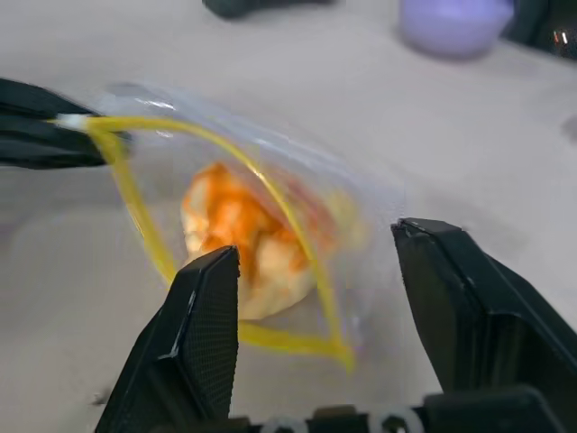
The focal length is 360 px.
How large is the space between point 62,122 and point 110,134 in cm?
1.9

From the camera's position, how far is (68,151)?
159mm

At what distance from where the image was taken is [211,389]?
7.0 centimetres

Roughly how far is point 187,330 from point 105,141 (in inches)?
4.94

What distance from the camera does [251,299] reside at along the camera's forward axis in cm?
15.9

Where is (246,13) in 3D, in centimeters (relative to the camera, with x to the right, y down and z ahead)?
(-4.7, -25.9, 45.3)

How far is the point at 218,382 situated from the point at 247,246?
0.09 m

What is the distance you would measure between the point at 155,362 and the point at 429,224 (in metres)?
0.07

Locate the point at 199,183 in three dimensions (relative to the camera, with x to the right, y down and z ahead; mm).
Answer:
(-41, -16, 177)

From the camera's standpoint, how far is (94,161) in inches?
7.06

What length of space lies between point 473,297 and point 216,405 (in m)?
0.05

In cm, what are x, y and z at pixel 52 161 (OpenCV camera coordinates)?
(-10.7, -2.5, 16.4)

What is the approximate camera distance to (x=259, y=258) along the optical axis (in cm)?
16.3

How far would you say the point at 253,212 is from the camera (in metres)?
0.17

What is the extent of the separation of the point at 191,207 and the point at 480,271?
135 mm

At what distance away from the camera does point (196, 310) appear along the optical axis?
0.228 ft

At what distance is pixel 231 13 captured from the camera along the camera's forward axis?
44.3 cm

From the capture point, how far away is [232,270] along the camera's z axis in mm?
101
